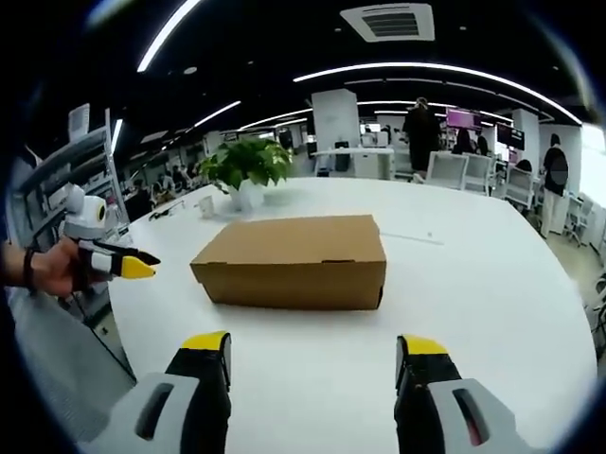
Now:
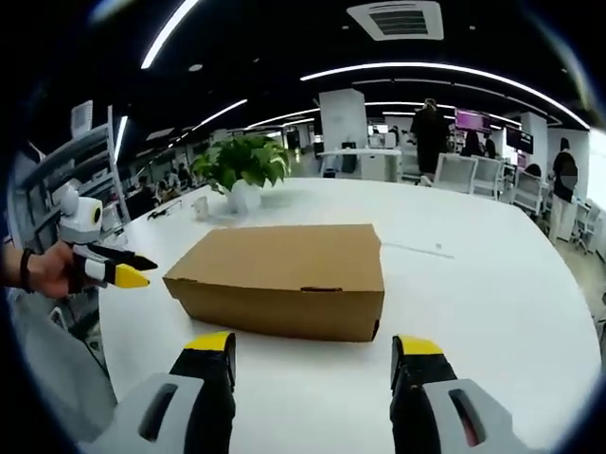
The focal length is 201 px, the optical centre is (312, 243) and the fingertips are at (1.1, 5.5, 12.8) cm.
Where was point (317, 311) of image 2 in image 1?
[331, 282]
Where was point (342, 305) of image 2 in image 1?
[352, 275]
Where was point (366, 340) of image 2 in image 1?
[372, 308]
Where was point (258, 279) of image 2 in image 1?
[275, 259]
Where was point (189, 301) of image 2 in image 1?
[212, 285]
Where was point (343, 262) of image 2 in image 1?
[350, 242]
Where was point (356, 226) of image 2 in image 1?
[357, 216]
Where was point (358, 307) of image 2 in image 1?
[364, 277]
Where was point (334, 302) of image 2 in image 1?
[346, 272]
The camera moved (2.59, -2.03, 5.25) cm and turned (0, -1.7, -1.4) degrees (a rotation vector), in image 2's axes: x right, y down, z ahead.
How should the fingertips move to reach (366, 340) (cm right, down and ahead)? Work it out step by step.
Match in image 1: (372, 308)
Lens distortion: too large to triangulate
Depth ~ 21.8 cm
Right of the camera ~ 6.6 cm
Down from the camera ~ 11.9 cm
From the fingertips = (right, down, depth) - fingertips = (6.6, 11.9, 21.8) - (1.1, 5.5, 12.8) = (5.5, 6.4, 9.0) cm
Between the fingers? no
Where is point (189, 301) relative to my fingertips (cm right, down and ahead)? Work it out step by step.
Match in image 1: (212, 285)
Lens distortion: too large to triangulate
Depth ~ 24.1 cm
Right of the camera ~ -17.6 cm
Down from the camera ~ 8.3 cm
From the fingertips = (right, down, depth) - fingertips = (-17.6, 8.3, 24.1) - (1.1, 5.5, 12.8) = (-18.7, 2.8, 11.3) cm
Between the fingers? no
